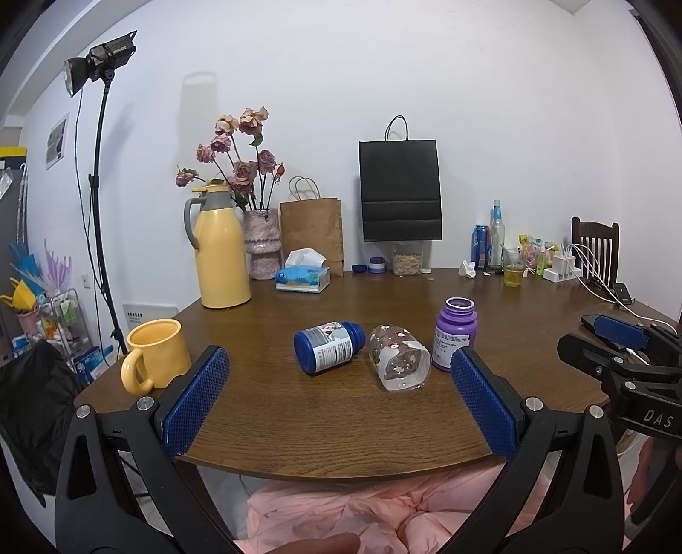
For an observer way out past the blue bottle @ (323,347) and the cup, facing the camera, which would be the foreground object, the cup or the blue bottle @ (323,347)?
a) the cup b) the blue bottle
a)
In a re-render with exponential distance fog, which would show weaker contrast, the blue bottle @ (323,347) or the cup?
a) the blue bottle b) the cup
b)
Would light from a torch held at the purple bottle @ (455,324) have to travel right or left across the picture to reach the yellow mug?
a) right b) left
b)
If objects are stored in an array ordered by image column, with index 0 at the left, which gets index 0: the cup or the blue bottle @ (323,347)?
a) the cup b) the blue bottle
b)
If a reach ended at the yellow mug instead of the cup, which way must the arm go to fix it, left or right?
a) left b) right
b)
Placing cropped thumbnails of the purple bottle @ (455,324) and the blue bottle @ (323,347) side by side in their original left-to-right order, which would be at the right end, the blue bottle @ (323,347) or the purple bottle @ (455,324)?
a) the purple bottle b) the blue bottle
a)
